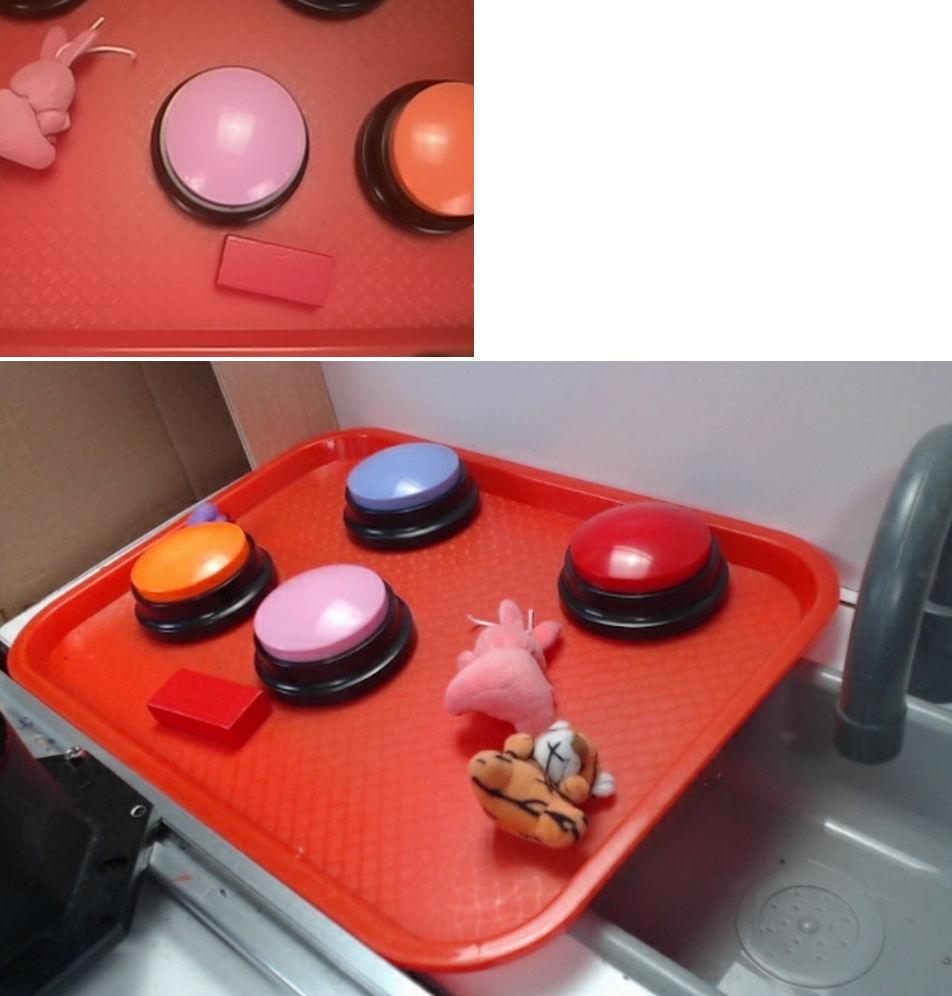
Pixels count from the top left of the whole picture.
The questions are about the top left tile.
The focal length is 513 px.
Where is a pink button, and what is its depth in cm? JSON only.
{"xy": [231, 139], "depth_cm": 26.2}
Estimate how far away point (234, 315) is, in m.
0.288
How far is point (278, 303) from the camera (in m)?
0.288
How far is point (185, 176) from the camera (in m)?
0.261
